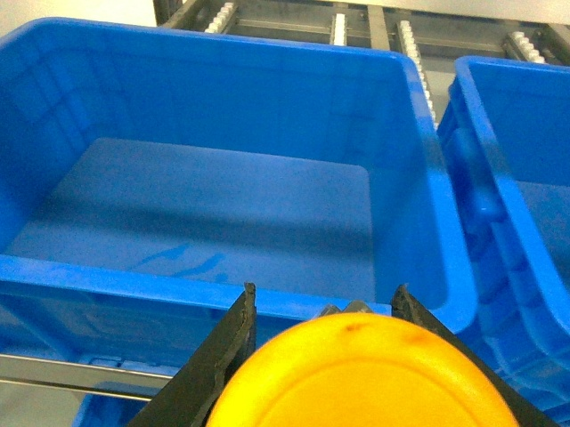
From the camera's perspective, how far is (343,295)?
37.4 cm

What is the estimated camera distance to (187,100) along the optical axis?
1.453 feet

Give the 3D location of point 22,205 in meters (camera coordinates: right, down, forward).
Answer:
(-0.303, -0.022, 0.400)

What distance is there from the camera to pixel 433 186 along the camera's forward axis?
0.258 m

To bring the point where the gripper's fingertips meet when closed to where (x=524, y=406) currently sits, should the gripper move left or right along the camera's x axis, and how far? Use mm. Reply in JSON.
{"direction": "right", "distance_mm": 32}

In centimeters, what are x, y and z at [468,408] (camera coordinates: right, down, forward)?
(3.2, 3.4, 6.5)

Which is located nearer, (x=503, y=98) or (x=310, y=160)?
(x=503, y=98)

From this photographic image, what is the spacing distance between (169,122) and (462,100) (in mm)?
352

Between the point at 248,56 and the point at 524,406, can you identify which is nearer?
the point at 524,406

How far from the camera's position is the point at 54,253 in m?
0.388

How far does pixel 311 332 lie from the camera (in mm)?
70

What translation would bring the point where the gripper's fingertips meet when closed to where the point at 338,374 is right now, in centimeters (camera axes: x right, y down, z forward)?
(-0.1, 0.3, -4.0)

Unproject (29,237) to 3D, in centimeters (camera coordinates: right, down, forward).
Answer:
(-29.4, 1.5, 39.8)

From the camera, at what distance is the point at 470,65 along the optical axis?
14.70 inches

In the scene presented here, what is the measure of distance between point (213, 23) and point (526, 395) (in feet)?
2.966

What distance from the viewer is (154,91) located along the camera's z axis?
43.8 centimetres

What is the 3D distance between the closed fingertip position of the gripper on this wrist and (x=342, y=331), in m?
0.032

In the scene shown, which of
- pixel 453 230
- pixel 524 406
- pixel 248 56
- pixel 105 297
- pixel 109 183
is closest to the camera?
pixel 524 406

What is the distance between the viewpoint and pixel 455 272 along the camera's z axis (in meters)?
0.210

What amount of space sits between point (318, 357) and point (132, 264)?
0.366m

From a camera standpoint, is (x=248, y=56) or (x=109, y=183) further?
(x=109, y=183)

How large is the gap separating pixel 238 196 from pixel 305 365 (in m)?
0.399

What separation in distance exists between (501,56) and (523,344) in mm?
953

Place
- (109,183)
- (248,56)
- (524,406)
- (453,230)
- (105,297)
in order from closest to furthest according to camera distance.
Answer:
(524,406), (105,297), (453,230), (248,56), (109,183)

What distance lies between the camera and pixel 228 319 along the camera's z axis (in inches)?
3.28

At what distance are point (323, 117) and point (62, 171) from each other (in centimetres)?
33.7

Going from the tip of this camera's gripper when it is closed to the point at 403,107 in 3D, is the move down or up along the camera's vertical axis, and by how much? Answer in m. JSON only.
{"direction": "up", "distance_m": 0.143}
